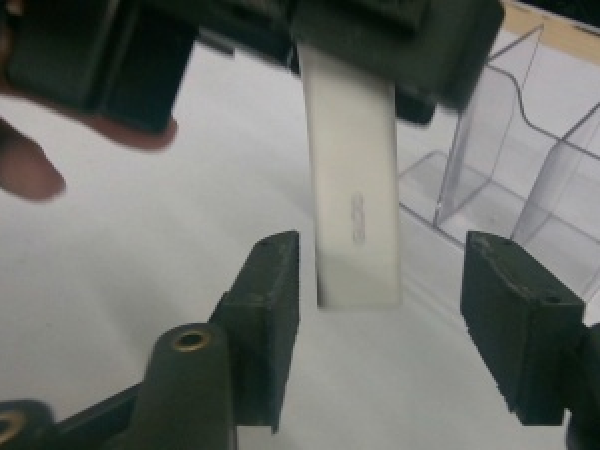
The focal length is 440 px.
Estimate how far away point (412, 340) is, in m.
0.20
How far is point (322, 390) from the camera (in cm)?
18.7
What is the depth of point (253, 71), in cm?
34.7
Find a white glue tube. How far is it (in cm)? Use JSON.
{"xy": [350, 105], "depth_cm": 10.9}
